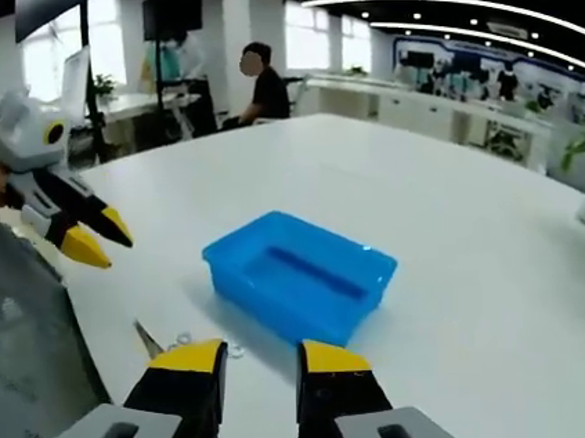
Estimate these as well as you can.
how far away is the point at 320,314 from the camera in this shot It's roughly 1.0ft from the lens.
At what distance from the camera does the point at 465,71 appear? Somewhere near 13.6ft.
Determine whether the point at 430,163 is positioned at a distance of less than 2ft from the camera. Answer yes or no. No.
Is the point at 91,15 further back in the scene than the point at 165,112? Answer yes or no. Yes.
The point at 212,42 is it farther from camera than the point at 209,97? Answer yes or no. Yes.
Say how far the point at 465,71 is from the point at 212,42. Somewhere around 14.7ft.
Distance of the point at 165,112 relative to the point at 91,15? Somewhere around 8.5ft.
